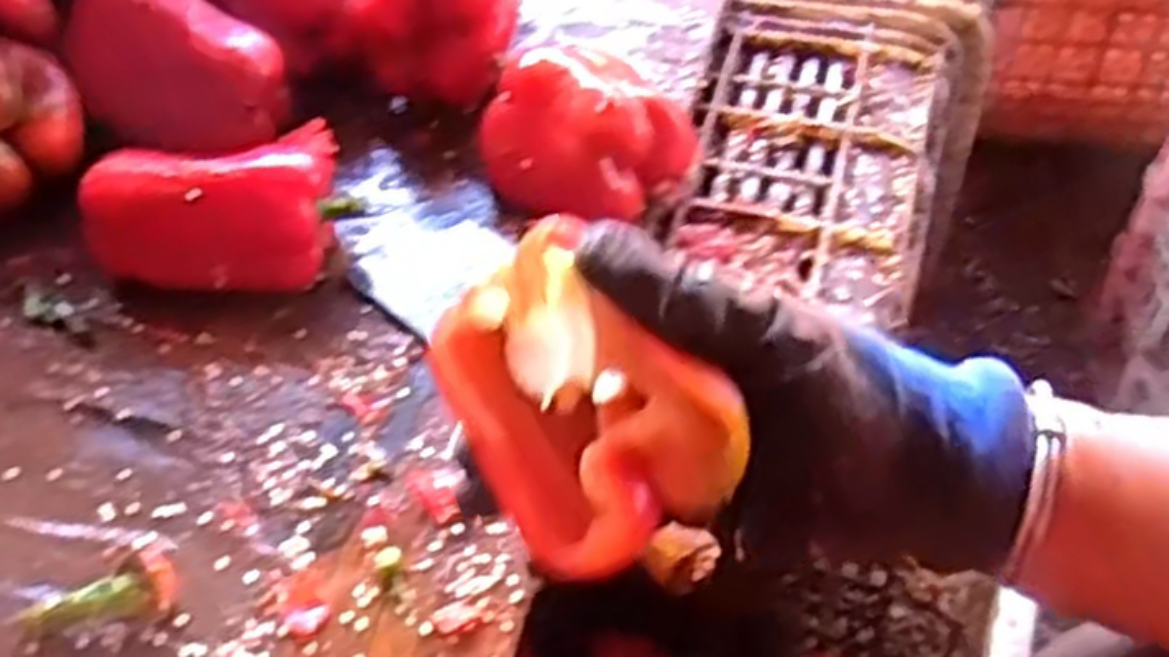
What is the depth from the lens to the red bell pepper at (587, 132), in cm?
64.1
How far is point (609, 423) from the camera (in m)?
0.34
